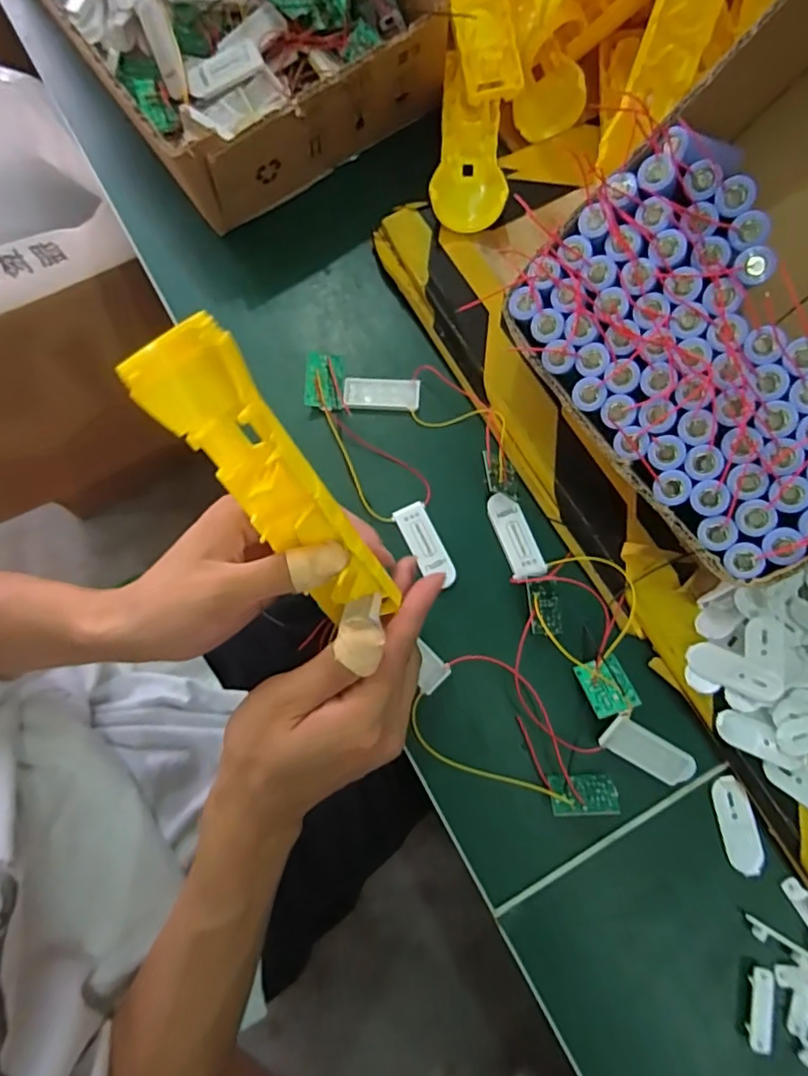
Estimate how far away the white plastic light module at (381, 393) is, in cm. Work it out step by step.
Opposite edges: (343, 393), (420, 396)
True size: about 5.3 cm
Size in the image = sqrt((420 - 343)^2 + (396 - 393)^2) = 77 px
Focal length: about 590 px
Depth = focal length * true size / size in the image = 590 * 5.3 / 77 = 40.6 cm
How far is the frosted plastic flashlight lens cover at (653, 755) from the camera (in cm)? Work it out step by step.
Opposite edges: (607, 727), (693, 777)
True size: about 5.6 cm
Size in the image = sqrt((693 - 607)^2 + (777 - 727)^2) = 99 px
Depth = focal length * true size / size in the image = 590 * 5.6 / 99 = 33.4 cm
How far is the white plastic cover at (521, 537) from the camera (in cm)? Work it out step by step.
Opposite edges: (497, 492), (532, 578)
True size: about 5.9 cm
Size in the image = sqrt((532 - 497)^2 + (578 - 492)^2) = 93 px
Depth = focal length * true size / size in the image = 590 * 5.9 / 93 = 37.4 cm
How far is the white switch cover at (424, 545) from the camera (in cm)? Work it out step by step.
Opposite edges: (406, 506), (447, 588)
True size: about 5.8 cm
Size in the image = sqrt((447 - 406)^2 + (588 - 506)^2) = 92 px
Depth = focal length * true size / size in the image = 590 * 5.8 / 92 = 37.2 cm
